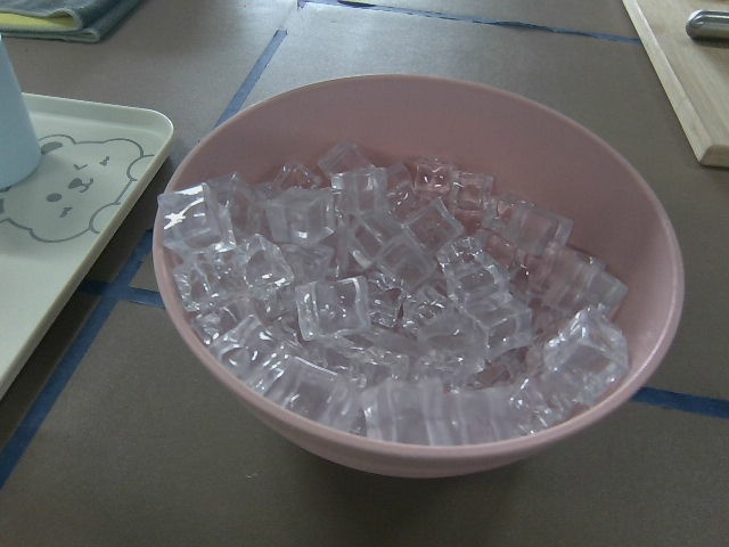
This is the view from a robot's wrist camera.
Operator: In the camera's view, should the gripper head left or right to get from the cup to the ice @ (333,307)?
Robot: Right.
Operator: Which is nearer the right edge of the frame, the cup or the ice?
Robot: The ice.
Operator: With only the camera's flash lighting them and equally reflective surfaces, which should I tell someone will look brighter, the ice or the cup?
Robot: The ice.
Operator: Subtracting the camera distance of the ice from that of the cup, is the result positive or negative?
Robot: Positive.
